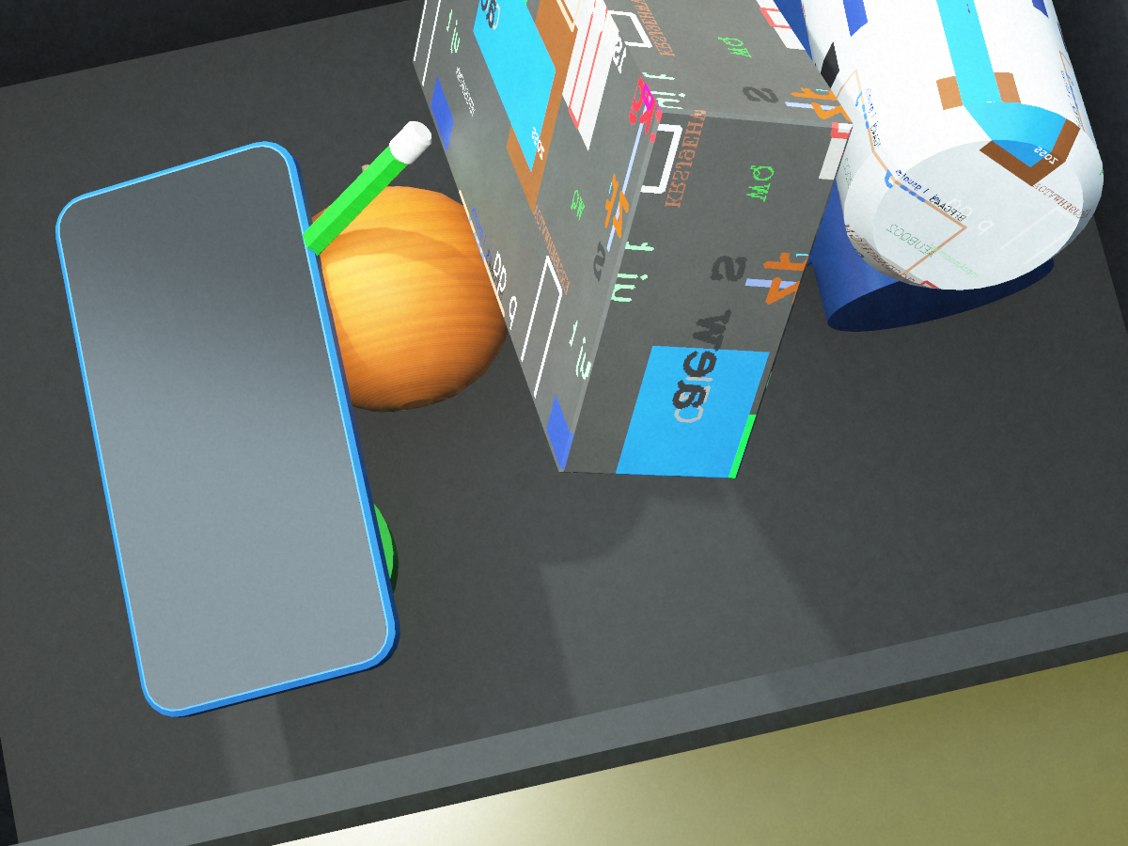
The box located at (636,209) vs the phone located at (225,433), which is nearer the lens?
box
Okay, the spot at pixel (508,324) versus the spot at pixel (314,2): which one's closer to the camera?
spot at pixel (508,324)
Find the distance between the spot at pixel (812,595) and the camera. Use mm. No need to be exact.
664
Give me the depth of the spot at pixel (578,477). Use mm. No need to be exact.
672
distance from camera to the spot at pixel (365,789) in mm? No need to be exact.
538
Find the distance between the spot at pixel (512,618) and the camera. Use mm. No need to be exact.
664
